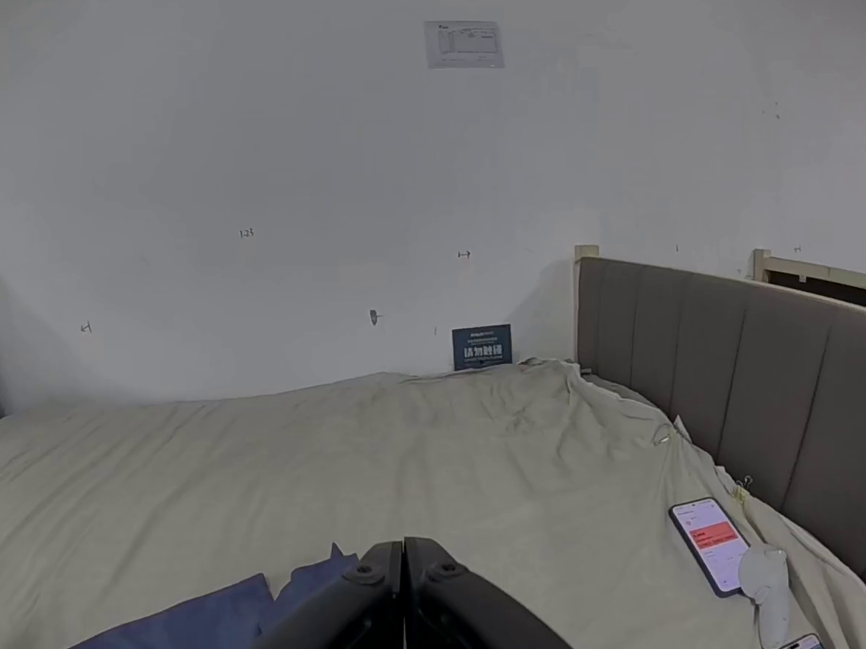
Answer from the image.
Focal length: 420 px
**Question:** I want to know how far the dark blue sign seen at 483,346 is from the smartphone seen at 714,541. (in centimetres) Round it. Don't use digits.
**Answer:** eighty-eight centimetres

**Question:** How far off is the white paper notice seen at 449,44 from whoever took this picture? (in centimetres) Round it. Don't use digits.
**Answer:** ninety-seven centimetres

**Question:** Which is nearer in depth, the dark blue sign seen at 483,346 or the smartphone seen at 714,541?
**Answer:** the smartphone

